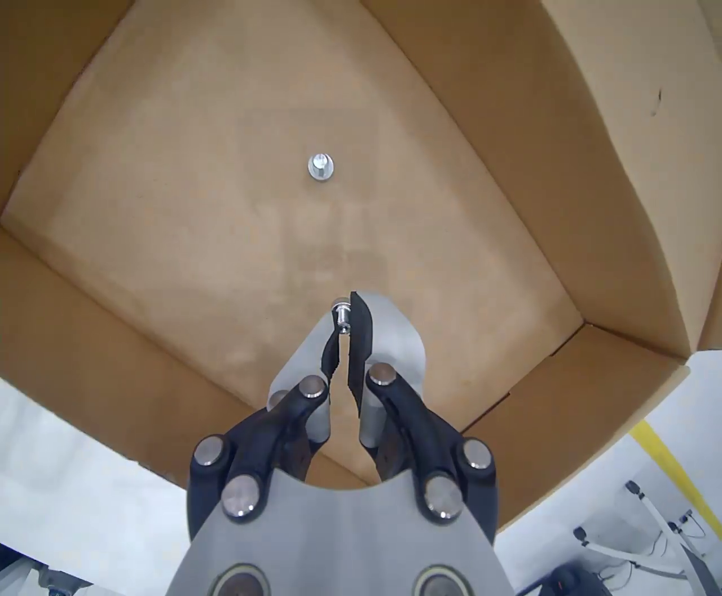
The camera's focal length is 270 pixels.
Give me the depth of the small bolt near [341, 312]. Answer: 4.8 in
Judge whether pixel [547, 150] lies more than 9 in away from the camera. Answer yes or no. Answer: no
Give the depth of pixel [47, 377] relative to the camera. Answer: 4.2 in
